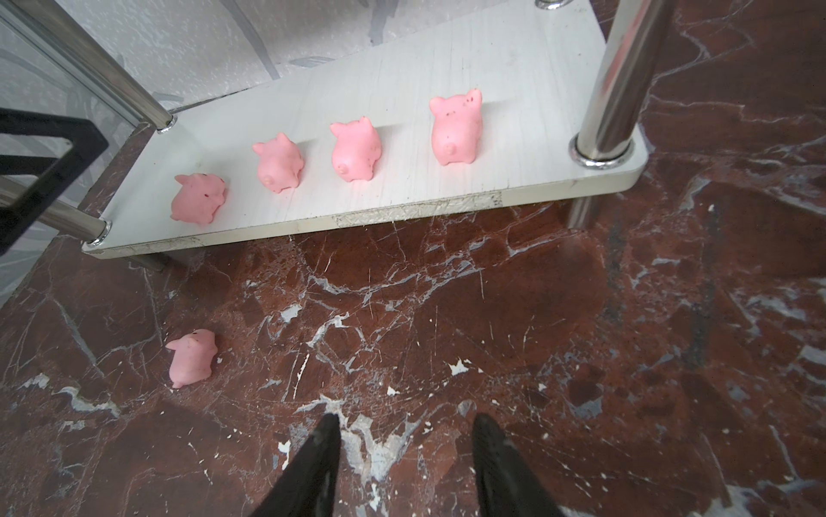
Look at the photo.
Suppose the fingertips of the gripper sit at the origin. Along the camera axes, x right, y down, z forward, where is the pink toy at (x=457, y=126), in cm?
=> [3.5, -12.6, 8.1]
Compute the position of the small pink pig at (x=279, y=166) relative to the camera in cm. Axis convention: x right, y down, z forward.
=> [-9.2, -6.6, 22.0]
